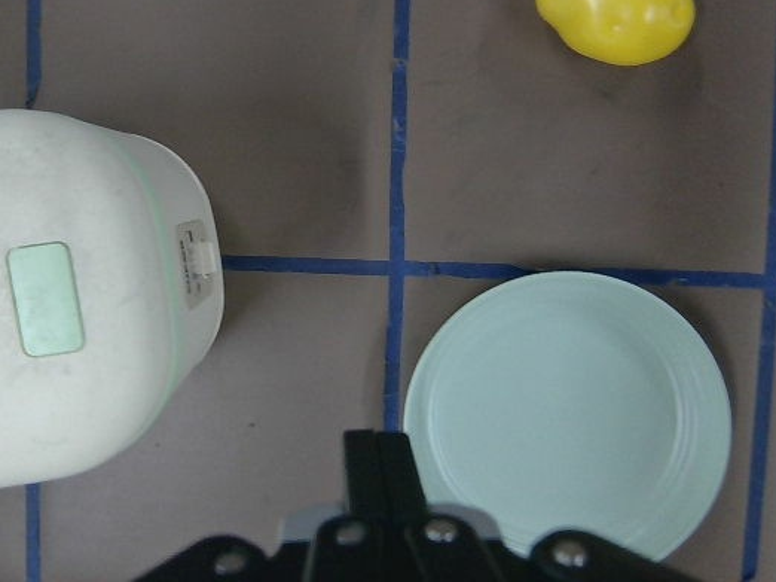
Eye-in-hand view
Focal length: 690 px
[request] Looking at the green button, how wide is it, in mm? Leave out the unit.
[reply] 25
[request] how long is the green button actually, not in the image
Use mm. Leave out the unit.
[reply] 45
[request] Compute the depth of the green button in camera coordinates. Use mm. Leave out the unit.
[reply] 278
